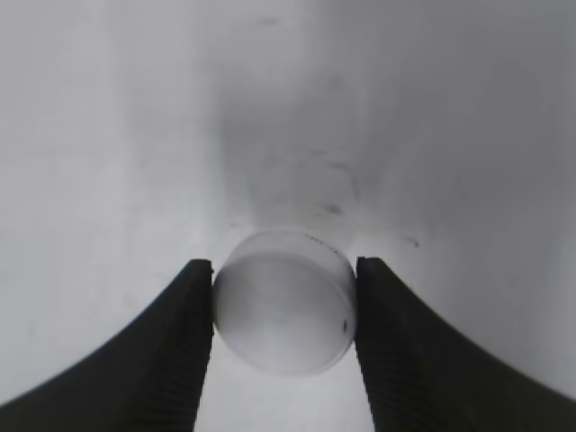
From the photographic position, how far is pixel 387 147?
0.135m

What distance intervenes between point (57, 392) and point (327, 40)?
0.107m

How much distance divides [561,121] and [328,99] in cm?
6.6

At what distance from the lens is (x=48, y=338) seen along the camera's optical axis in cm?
17.4

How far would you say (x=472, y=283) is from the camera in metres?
0.145

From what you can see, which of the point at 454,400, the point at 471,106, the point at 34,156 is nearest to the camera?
the point at 454,400

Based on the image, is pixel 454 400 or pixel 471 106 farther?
pixel 471 106

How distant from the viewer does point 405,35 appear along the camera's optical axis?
0.125m

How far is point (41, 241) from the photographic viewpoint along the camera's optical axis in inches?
6.31

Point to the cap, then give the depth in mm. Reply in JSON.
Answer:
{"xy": [283, 312], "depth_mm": 108}

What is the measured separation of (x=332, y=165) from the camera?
0.456 feet

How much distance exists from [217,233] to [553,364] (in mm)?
121

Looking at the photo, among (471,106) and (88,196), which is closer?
(471,106)

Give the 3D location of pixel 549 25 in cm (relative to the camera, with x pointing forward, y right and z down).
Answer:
(11.9, 6.9, -4.7)

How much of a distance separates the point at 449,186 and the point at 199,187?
80mm

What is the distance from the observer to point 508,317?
14.6 cm

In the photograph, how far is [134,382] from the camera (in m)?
0.068

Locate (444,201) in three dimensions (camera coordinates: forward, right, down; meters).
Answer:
(0.138, 0.048, 0.000)
